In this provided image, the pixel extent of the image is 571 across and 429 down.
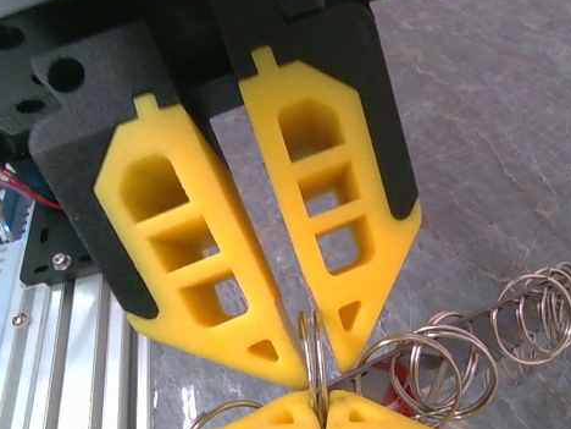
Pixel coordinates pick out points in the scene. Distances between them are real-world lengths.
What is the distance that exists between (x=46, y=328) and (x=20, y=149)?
128 millimetres

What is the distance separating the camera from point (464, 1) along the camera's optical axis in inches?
20.99

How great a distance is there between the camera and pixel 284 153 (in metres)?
0.090

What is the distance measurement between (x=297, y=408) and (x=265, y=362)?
0.017 m

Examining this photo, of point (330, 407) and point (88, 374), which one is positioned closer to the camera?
point (330, 407)

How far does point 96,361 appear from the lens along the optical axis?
330 millimetres

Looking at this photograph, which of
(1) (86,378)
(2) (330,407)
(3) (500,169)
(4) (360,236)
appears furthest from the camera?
(3) (500,169)

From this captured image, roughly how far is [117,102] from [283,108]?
0.029 m

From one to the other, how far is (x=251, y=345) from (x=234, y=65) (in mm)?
55

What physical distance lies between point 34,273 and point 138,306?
334 millimetres

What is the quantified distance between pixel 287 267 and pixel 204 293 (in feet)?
0.801

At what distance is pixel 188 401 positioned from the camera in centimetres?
29.7

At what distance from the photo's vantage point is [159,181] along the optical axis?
0.096 meters

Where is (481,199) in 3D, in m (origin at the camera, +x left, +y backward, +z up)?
(-0.148, -0.351, 0.011)

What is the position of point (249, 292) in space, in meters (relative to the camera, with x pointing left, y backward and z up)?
(0.007, -0.094, -0.015)

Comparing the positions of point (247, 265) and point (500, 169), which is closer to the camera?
point (247, 265)

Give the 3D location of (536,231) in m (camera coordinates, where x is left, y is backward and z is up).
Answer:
(-0.178, -0.324, -0.012)

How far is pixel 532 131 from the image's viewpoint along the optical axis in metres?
0.387

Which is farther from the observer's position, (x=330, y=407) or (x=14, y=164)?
(x=14, y=164)

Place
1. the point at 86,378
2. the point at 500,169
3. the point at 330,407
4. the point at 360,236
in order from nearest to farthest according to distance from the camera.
the point at 330,407 → the point at 360,236 → the point at 86,378 → the point at 500,169

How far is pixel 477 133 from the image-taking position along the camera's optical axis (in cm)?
39.7

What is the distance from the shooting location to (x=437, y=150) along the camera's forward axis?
1.289 ft

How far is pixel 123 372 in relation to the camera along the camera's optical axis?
321 mm
